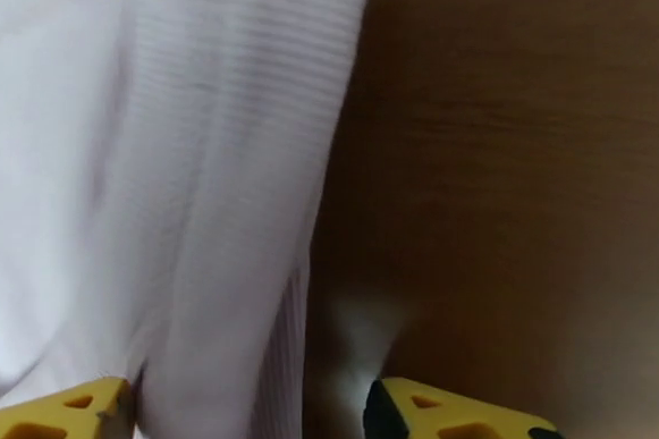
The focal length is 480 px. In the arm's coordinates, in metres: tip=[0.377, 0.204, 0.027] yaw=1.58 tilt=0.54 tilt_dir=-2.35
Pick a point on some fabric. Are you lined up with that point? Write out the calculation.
Fabric: at (87, 114)
Going straight down, the gripper lands at: (283, 374)
Gap right in the picture ≈ -0.049 m
Gap up in the picture ≈ 0.055 m
Picture right, in the arm's axes = (cos(yaw), sin(yaw)) = (cos(1.58), sin(1.58)) = (-0.009, 1.000)
Picture up, in the arm's axes = (-sin(yaw), cos(yaw)) = (-1.000, -0.009)
Move = gap right × picture right + gap up × picture up = -0.049 × (-0.009, 1.000) + 0.055 × (-1.000, -0.009) = (-0.055, -0.049) m
Target = tip + move = (0.377, 0.204) + (-0.055, -0.049) = (0.322, 0.155) m
Length of the move = √((-0.055)² + (-0.049)²) = 0.074 m
Lined up (within 0.02 m)? 0.074 ≥ 0.02, so no
